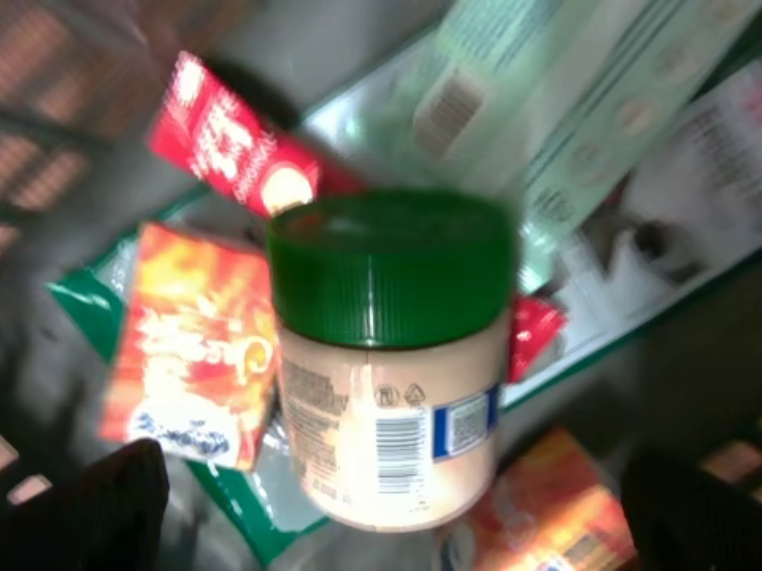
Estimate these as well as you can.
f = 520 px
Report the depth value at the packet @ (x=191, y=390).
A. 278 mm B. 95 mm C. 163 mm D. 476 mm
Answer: C
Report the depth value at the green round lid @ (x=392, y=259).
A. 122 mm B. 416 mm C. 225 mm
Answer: A
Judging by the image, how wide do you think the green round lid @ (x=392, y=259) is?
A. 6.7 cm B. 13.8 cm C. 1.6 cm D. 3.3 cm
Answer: A
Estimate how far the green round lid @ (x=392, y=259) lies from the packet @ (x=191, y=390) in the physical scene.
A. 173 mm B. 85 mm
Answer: B
